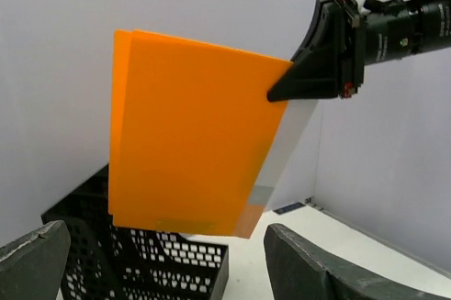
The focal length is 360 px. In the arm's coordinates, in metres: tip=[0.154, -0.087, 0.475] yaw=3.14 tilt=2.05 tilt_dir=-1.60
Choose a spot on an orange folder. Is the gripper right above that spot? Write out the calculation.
Orange folder: at (196, 122)
Where the gripper would land: below the picture
Error right in the picture ≈ 0.024 m
Error up in the picture ≈ 0.327 m
Picture right, in the arm's axes = (cos(yaw), sin(yaw)) = (cos(3.14), sin(3.14)) = (-1.000, 0.002)
Picture up, in the arm's axes = (-sin(yaw), cos(yaw)) = (-0.002, -1.000)
Move = error right × picture right + error up × picture up = 0.024 × (-1.000, 0.002) + 0.327 × (-0.002, -1.000) = (-0.025, -0.327) m
New position = tip + move = (0.154, -0.087) + (-0.025, -0.327) = (0.129, -0.414) m
Length of the move = √((-0.025)² + (-0.327)²) = 0.328 m
Lined up (within 0.02 m)? 0.328 ≥ 0.02, so no
